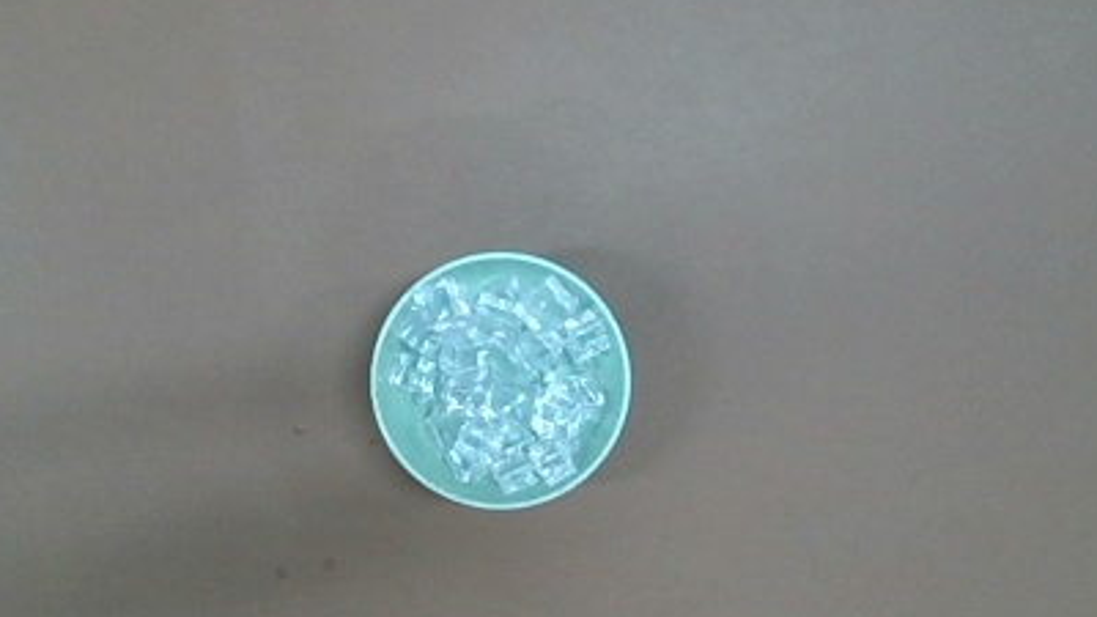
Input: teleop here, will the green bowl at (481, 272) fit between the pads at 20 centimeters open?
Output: yes
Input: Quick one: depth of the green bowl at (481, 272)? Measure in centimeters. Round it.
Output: 55 centimeters
